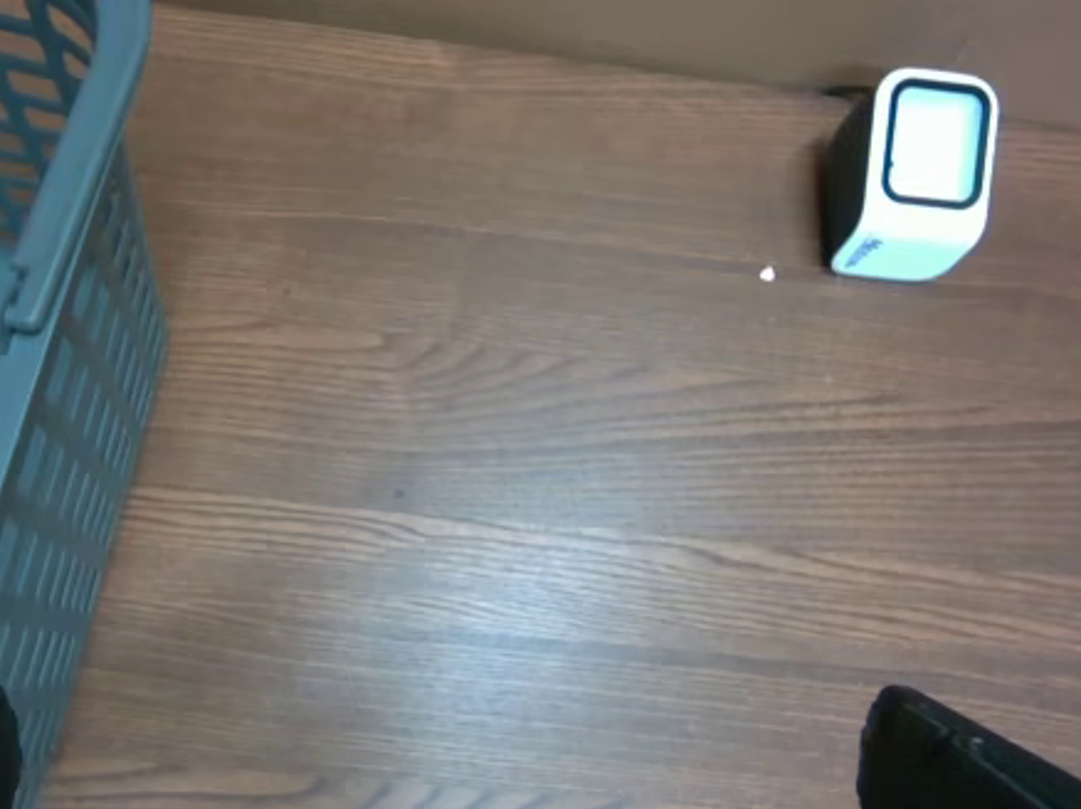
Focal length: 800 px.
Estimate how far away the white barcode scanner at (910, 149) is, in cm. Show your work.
Actual size ≈ 14.3 cm
Opposite edges: (897, 280), (919, 69)
Apparent size = sqrt((919 - 897)^2 + (280 - 69)^2) = 212 px
Depth = focal length * actual size / apparent size = 800 * 14.3 / 212 = 54.0 cm
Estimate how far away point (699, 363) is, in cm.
56.9
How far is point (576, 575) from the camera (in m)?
0.518
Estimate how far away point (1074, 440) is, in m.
0.578
